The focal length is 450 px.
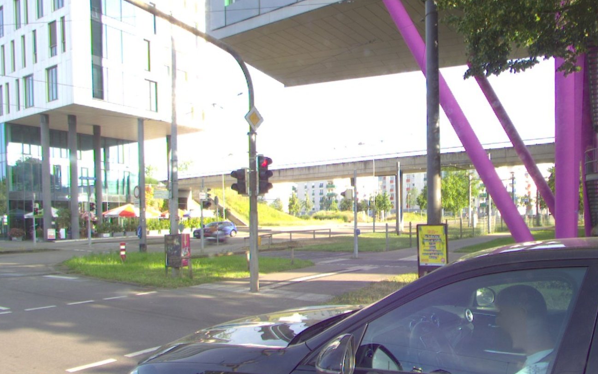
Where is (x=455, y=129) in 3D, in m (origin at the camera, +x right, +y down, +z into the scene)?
(6.90, -2.43, 19.55)

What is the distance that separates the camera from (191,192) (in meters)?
69.1

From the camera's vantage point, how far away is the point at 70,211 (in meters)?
42.7

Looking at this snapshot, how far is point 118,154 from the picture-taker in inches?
2166

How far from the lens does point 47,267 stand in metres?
16.3

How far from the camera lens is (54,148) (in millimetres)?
49658

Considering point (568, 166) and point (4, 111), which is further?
point (4, 111)

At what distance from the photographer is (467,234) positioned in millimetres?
30371

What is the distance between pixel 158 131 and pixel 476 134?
38677 mm

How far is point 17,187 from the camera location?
47.0m

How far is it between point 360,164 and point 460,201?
60.0 ft

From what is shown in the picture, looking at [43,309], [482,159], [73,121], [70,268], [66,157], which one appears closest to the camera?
[43,309]

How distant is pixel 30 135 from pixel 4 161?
10.8ft

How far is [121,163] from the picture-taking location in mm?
55317

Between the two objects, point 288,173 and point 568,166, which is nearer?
point 568,166

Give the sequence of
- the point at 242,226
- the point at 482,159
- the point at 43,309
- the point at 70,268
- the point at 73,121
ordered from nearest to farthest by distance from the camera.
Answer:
1. the point at 43,309
2. the point at 70,268
3. the point at 482,159
4. the point at 73,121
5. the point at 242,226

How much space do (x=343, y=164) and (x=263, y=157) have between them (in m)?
38.6

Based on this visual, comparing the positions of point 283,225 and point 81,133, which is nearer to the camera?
point 81,133

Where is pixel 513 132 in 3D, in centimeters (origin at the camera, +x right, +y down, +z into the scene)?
(1456, -356, 2974)

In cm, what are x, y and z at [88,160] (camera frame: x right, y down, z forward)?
(-2234, -259, 5233)

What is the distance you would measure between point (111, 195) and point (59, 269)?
40.1 metres

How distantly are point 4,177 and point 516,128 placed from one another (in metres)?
46.1

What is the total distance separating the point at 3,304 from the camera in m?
9.22
